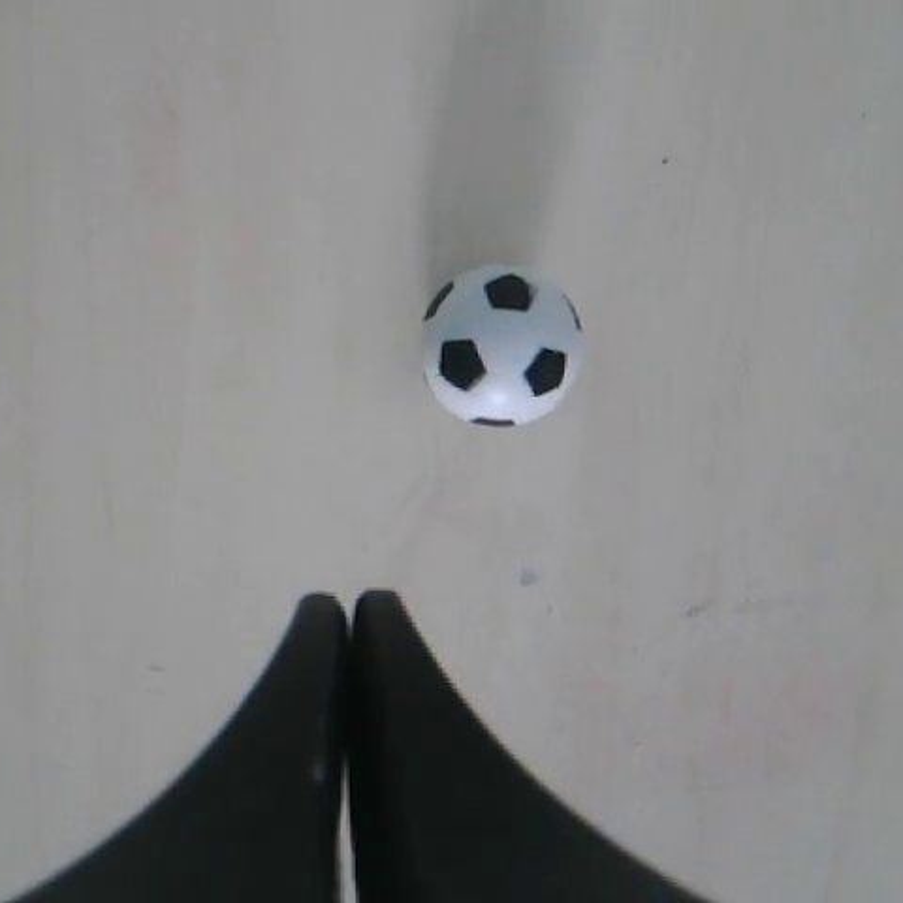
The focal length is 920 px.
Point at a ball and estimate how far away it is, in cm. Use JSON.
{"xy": [501, 328], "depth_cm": 18.9}
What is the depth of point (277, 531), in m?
0.219
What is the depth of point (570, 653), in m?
0.246
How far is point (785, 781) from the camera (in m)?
0.270
